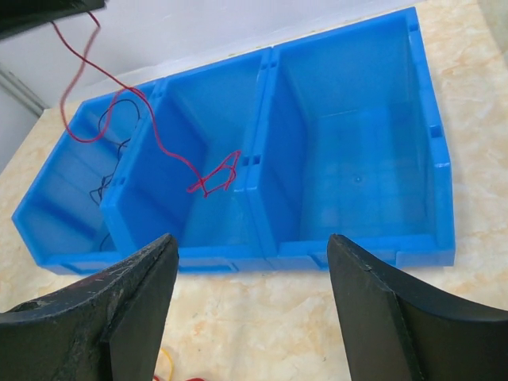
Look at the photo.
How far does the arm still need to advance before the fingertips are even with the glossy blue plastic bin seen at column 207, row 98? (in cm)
Roughly 30.9 centimeters.
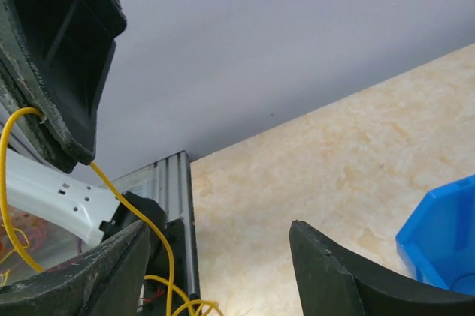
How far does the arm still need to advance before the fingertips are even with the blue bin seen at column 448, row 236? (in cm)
Roughly 9.7 centimeters.
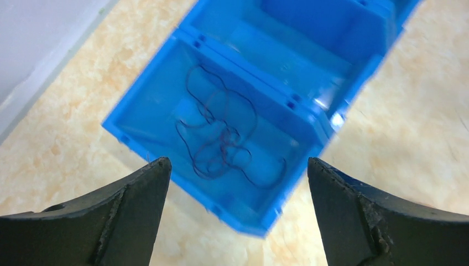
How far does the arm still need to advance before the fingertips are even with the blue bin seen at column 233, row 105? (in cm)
Roughly 20.0 centimeters.
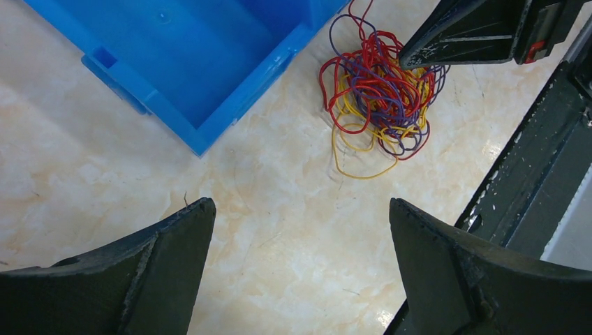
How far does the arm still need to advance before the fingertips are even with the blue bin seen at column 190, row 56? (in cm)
Roughly 17.4 centimeters.
